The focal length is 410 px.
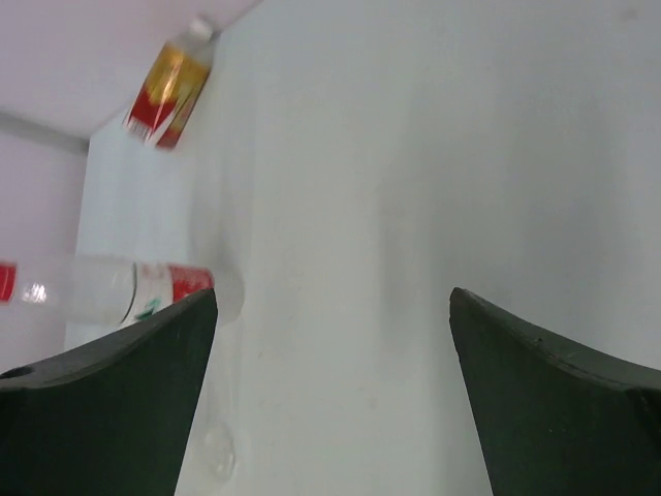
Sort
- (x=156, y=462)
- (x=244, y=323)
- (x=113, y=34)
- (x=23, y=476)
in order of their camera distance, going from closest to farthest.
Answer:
(x=23, y=476) → (x=156, y=462) → (x=244, y=323) → (x=113, y=34)

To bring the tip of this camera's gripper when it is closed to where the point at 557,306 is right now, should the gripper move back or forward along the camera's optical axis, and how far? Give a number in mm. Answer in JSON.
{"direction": "forward", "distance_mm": 109}

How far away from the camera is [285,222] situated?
0.43 m

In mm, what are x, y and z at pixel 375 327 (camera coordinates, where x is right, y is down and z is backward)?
(34, 64, -342)

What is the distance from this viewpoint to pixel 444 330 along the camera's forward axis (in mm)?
304

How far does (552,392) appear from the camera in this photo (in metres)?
0.08

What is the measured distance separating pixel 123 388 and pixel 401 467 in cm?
27.8

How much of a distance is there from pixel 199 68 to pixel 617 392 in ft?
2.04

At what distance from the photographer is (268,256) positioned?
0.44 m

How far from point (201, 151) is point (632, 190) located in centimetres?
50.3

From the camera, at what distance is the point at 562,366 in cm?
7.7

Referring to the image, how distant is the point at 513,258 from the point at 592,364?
21.6 centimetres

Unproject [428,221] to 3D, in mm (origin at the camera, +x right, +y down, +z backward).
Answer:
(75, -24, -327)

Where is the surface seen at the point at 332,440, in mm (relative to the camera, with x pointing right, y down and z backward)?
(-3, 166, -352)

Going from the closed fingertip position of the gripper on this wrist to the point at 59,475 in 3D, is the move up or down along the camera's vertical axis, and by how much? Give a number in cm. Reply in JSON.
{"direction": "down", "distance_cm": 2.2}

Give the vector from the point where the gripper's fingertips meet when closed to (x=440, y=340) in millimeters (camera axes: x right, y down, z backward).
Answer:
(81, 51, -155)

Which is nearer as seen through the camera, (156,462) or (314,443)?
(156,462)

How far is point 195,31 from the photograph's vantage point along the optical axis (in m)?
0.56

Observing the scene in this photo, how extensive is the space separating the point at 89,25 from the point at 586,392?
723 millimetres

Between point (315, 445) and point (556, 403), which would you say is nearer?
point (556, 403)

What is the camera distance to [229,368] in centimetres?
45.6

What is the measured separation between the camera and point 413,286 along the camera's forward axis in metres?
0.33

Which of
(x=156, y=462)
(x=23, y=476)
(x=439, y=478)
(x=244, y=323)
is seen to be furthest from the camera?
(x=244, y=323)

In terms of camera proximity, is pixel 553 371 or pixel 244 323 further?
pixel 244 323

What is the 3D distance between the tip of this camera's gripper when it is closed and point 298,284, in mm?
260

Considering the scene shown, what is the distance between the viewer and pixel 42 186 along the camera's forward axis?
845 millimetres

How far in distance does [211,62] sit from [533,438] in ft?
2.06
